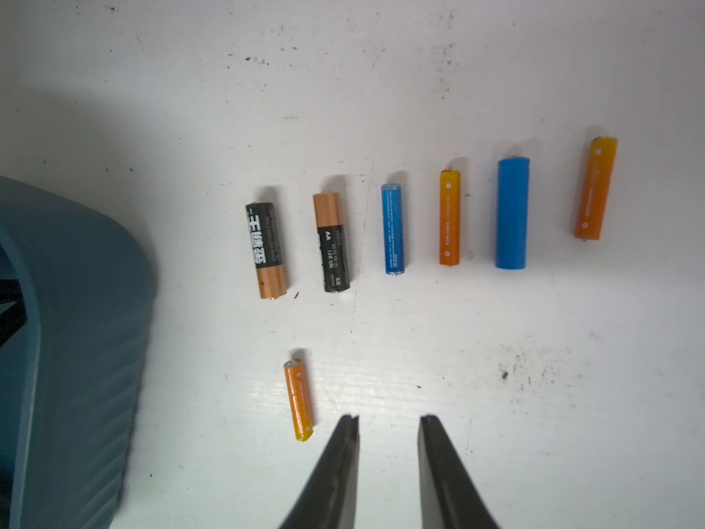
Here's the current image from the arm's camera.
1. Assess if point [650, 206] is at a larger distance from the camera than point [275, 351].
no
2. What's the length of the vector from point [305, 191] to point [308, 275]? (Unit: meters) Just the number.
0.043
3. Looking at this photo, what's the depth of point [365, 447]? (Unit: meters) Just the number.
0.178
